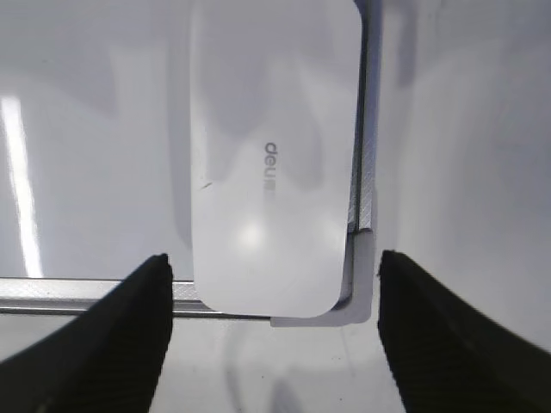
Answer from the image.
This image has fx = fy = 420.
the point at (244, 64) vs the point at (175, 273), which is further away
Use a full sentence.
Given the point at (244, 64) and the point at (175, 273), the farther one from the lens is the point at (175, 273).
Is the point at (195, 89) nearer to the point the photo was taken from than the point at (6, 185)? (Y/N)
Y.
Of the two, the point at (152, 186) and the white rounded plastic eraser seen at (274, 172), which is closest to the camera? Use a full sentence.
In the depth comparison of the point at (152, 186) and the white rounded plastic eraser seen at (274, 172), the closer one is the white rounded plastic eraser seen at (274, 172).
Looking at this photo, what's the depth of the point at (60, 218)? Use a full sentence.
The point at (60, 218) lies at roughly 213 millimeters from the camera.
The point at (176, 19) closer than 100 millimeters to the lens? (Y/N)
N.
